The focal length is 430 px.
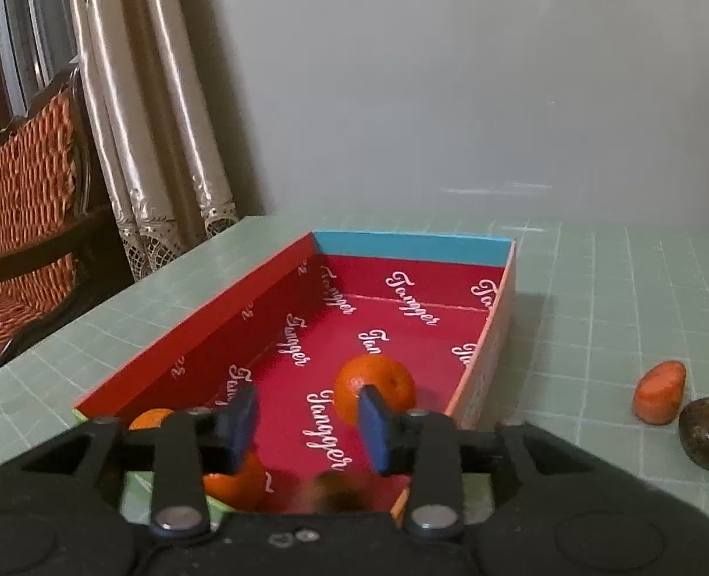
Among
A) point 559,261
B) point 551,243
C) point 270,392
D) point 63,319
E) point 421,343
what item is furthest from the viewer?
point 63,319

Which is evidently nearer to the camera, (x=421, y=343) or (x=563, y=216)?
(x=421, y=343)

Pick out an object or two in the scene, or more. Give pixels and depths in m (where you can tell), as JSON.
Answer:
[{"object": "blurred brown fruit", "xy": [338, 493]}, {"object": "red-lined box", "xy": [202, 329], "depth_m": 0.262}, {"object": "orange", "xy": [391, 375], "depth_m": 0.213}, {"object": "orange-red fruit", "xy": [659, 391], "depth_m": 0.182}]

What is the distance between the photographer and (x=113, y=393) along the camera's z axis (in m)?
0.20

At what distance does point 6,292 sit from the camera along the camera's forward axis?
1.17 meters

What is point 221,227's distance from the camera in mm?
696

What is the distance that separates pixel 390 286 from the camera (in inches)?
13.69

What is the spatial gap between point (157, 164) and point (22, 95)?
1.51 meters

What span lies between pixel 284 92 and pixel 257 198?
0.666 feet

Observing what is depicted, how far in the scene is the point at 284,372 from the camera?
286 mm

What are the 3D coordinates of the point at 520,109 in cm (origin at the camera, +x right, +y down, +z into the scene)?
(20.1, -20.9, 45.6)

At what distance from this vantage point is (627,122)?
39.3cm

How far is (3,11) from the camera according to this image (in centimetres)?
116.3

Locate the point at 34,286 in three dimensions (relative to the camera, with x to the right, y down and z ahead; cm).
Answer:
(-86.7, -0.5, 94.7)

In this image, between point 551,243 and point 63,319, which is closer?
point 551,243

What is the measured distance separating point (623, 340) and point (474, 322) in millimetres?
111

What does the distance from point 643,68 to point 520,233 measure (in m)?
0.25

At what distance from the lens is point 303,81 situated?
58.6 centimetres
